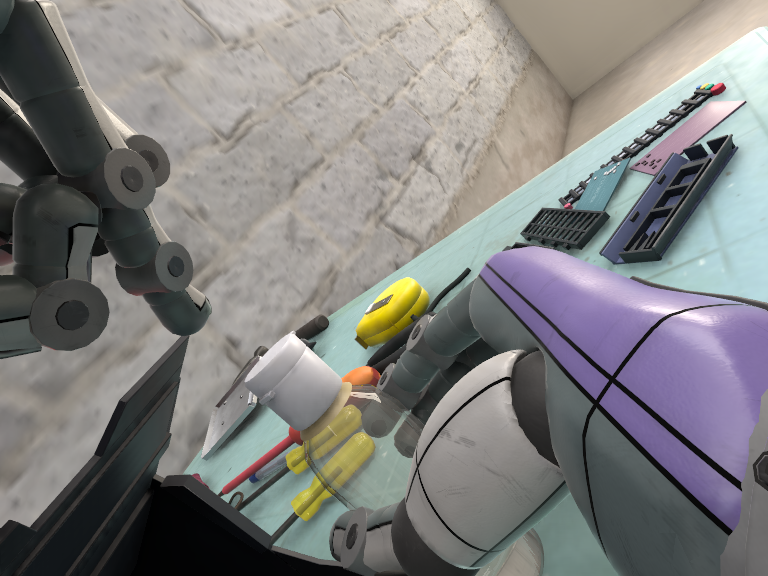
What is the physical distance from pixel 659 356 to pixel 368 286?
1223 mm

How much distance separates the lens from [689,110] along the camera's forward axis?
1.144 feet

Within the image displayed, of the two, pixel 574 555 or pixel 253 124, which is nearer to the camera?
pixel 574 555

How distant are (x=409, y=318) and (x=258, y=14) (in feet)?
4.711

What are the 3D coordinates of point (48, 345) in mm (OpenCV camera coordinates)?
(-74, 13, 103)

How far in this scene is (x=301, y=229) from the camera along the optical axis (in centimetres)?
121.1

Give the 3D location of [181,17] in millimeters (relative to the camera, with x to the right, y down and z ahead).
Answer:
(-546, -729, 1257)

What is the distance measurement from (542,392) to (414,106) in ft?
6.485

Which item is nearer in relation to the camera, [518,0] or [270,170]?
[270,170]

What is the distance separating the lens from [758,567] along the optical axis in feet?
0.141

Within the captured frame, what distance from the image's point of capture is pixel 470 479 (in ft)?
0.290

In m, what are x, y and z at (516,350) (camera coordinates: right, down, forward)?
(0.027, 0.013, 0.095)

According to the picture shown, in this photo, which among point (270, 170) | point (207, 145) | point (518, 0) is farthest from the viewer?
point (518, 0)

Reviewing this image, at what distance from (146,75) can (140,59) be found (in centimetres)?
4.3

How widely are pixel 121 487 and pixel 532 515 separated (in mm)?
146

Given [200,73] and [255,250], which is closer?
[255,250]

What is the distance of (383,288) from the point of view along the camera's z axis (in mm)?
648

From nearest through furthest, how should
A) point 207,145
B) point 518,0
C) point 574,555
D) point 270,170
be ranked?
1. point 574,555
2. point 207,145
3. point 270,170
4. point 518,0

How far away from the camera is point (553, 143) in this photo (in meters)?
2.838

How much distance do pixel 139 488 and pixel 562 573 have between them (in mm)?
163

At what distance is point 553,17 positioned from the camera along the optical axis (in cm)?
331.4

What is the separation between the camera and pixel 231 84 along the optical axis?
1.269 m

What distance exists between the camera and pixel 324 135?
56.52 inches
